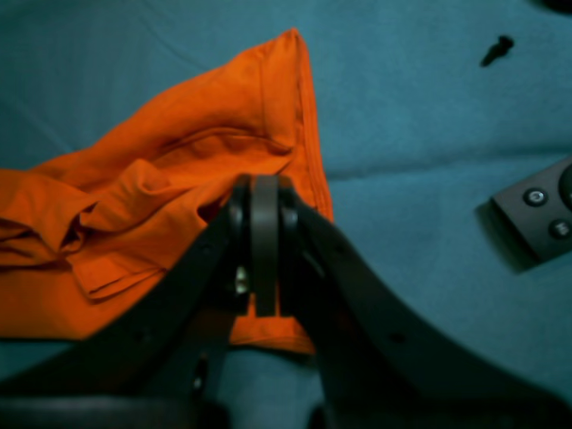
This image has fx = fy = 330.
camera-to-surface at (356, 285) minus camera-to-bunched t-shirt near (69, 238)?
-14 centimeters
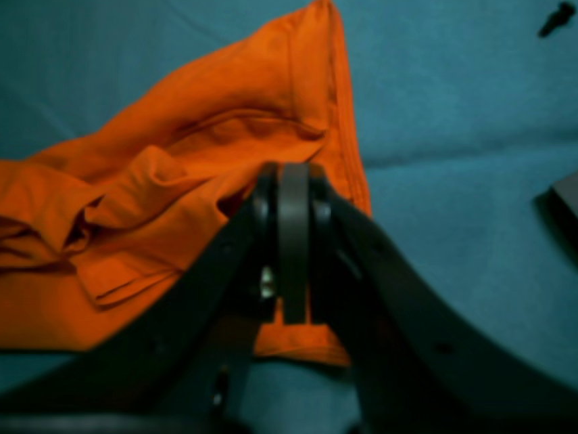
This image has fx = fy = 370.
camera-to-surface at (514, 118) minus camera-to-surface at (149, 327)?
12 centimeters
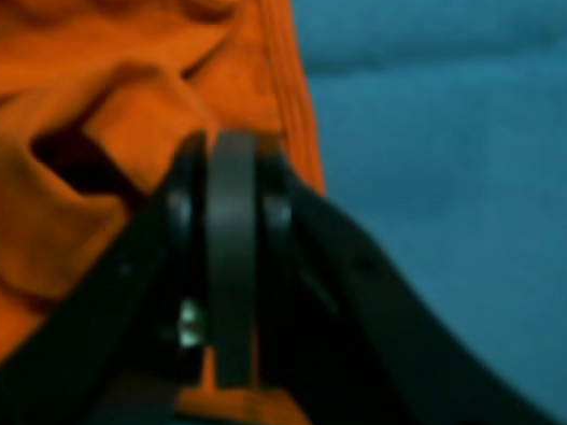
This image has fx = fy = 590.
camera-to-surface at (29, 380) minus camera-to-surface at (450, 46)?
-11 centimeters
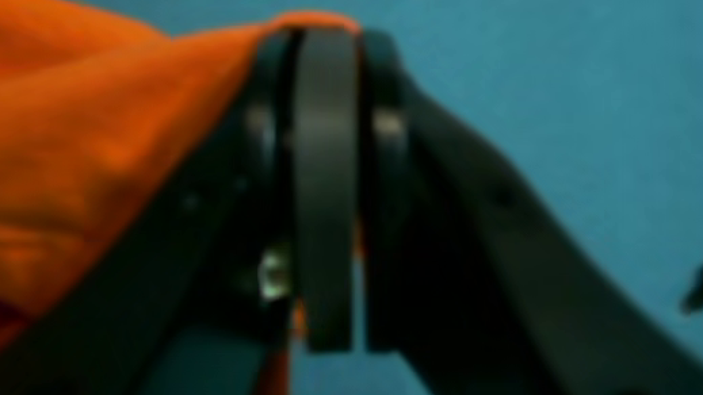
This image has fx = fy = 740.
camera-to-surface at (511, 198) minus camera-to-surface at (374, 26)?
-12 centimeters
